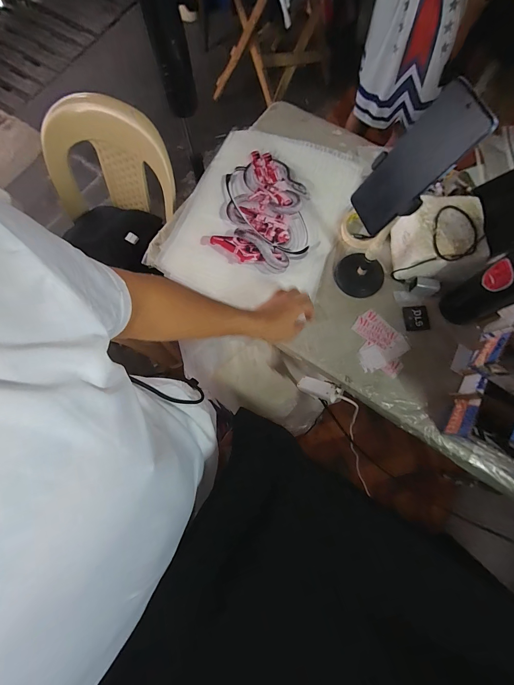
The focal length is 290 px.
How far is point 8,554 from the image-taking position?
0.125m

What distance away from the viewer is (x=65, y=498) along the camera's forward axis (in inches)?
5.72

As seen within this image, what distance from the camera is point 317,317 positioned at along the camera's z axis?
2.116ft

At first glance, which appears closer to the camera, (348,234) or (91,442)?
(91,442)

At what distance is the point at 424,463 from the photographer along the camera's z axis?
3.989 feet

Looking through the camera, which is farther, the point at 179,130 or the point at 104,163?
the point at 179,130

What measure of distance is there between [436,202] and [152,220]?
754 millimetres

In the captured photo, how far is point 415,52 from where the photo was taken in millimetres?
875

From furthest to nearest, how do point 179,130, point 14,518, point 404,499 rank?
point 179,130 > point 404,499 > point 14,518

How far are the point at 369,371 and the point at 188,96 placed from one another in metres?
1.809

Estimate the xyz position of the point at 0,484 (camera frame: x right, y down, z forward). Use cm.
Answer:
(-10.9, 6.0, 12.2)

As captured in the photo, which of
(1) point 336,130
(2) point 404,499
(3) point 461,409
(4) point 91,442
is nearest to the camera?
(4) point 91,442

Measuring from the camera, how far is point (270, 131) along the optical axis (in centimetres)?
80.0

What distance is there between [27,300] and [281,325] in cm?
39.6

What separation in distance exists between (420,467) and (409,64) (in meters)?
1.459

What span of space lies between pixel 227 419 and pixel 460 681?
527 millimetres

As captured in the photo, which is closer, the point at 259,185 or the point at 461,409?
the point at 461,409

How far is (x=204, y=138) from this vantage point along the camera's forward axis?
186.8cm

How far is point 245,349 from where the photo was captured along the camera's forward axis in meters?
0.906

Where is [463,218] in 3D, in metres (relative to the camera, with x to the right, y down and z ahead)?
(0.411, -0.248, 0.570)

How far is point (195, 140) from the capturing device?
6.028ft

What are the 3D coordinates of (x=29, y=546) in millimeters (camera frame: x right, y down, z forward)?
(-105, 94, 132)

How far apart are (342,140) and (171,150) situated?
1478 millimetres
